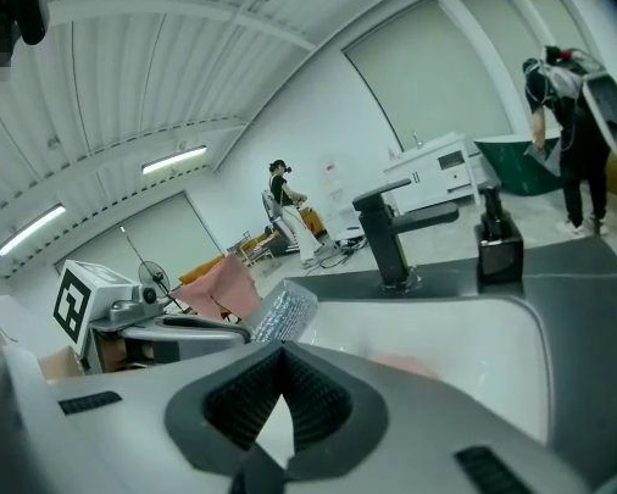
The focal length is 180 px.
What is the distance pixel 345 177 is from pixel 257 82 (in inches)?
80.90

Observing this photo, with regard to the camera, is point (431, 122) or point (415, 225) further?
point (431, 122)

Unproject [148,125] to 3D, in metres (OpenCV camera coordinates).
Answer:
(-2.031, -1.651, 1.637)

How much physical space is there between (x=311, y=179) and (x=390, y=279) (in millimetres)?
3102

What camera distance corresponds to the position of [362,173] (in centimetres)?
269.1

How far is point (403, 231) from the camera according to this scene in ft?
0.912

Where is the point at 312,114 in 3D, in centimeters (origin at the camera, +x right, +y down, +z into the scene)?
(11.7, -207.5, 257.3)

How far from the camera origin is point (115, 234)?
2.671 metres

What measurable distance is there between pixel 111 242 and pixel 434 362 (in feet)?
16.097

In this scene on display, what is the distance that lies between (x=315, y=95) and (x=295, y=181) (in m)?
1.479

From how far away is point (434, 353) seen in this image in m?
0.271

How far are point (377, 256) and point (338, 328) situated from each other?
19.8 cm

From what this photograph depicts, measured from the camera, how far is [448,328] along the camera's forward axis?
256 millimetres

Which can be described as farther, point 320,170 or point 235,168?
point 235,168

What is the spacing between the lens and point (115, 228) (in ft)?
8.781

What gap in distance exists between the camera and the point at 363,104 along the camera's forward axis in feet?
7.207

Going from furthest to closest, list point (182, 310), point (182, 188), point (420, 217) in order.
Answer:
1. point (182, 188)
2. point (182, 310)
3. point (420, 217)

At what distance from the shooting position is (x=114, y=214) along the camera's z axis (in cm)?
259.4

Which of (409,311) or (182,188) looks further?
(182,188)

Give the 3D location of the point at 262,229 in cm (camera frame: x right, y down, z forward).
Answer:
(-112.3, -42.9, 446.6)

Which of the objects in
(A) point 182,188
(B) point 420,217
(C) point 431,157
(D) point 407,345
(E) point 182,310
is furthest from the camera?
(A) point 182,188

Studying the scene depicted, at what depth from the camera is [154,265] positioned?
2.738 meters

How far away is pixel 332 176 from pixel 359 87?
4.396 feet
